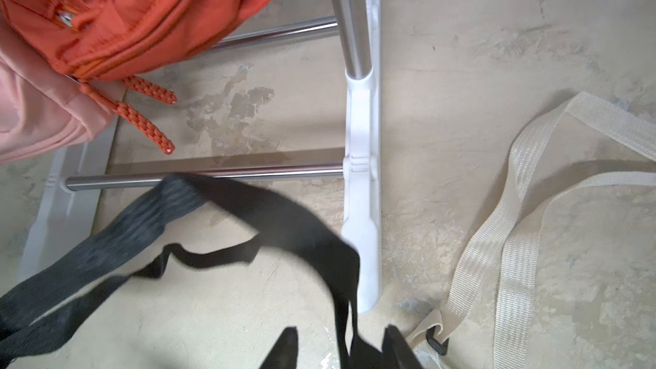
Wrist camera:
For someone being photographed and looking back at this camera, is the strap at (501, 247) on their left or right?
left
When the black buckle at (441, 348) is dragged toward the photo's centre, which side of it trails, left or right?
right
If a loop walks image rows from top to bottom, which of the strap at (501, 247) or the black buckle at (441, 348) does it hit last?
the black buckle
